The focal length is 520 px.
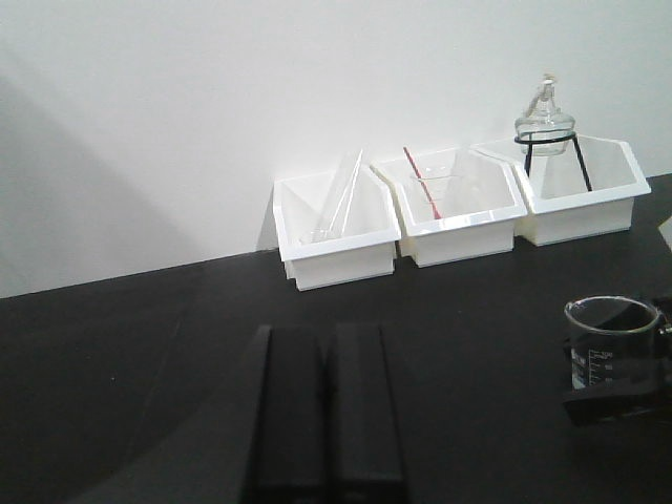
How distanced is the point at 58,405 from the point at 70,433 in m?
0.060

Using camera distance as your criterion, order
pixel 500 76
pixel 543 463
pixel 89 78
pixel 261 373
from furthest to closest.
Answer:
pixel 500 76, pixel 89 78, pixel 543 463, pixel 261 373

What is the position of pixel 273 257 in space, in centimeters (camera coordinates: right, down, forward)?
(-8.2, 4.6, 82.2)

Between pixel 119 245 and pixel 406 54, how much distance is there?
551 millimetres

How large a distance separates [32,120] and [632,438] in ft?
2.726

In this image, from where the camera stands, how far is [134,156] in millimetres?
811

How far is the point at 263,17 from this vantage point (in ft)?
2.548

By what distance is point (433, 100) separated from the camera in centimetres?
83.8

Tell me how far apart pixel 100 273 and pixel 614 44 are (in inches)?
36.31

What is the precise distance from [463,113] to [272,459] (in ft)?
2.747

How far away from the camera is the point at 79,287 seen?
84.5cm

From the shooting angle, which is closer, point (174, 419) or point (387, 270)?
point (174, 419)

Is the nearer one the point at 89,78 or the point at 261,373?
the point at 261,373

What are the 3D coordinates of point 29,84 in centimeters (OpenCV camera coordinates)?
(-43.3, -21.2, 76.6)

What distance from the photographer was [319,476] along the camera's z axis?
0.075 meters

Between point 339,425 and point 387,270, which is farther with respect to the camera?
point 387,270

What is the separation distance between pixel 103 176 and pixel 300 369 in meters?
0.802

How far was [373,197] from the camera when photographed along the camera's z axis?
71.8 centimetres

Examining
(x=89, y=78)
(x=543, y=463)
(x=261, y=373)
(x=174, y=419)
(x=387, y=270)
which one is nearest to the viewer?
(x=261, y=373)

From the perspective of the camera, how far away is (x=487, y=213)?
2.148ft

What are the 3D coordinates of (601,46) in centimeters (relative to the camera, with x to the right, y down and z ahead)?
(44.9, -29.8, 85.5)

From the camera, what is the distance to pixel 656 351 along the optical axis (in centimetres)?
35.7

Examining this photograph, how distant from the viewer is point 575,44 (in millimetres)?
847
